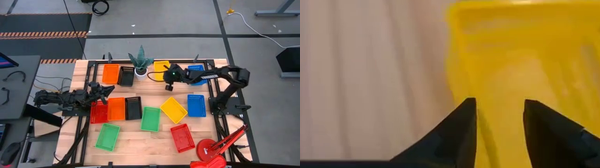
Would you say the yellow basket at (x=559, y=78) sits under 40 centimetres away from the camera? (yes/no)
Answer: yes
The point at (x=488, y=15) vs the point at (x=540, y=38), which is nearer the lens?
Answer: point at (x=488, y=15)
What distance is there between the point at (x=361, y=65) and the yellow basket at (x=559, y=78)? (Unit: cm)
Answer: 15.6
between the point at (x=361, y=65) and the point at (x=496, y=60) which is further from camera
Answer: point at (x=496, y=60)
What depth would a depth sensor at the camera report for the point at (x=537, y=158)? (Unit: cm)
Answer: 8.7
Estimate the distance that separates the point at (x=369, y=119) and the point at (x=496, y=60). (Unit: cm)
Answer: 10.2
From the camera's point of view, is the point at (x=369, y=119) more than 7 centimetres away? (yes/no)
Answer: yes
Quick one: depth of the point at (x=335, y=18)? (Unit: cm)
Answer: 17.9
